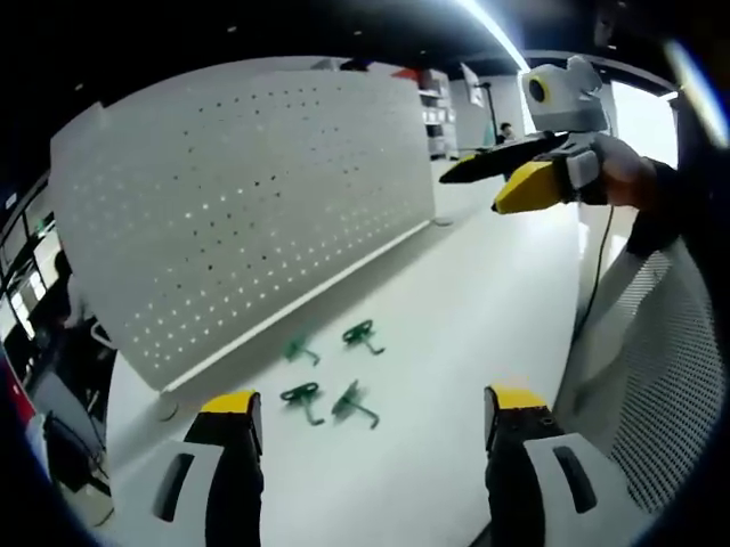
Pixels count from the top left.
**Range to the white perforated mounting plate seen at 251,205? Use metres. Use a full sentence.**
The distance between the lens and the white perforated mounting plate seen at 251,205 is 0.291 m.

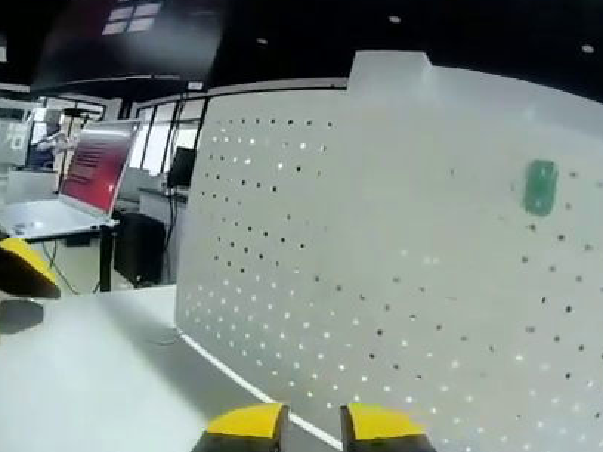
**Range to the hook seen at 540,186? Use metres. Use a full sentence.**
The distance between the lens and the hook seen at 540,186 is 0.192 m.

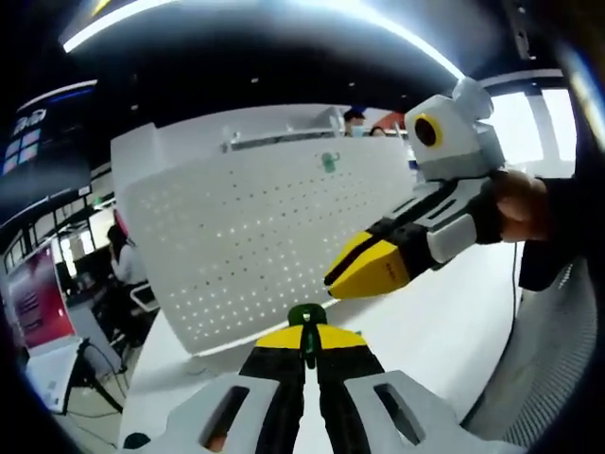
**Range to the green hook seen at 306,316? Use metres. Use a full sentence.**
The distance between the lens and the green hook seen at 306,316 is 0.112 m.

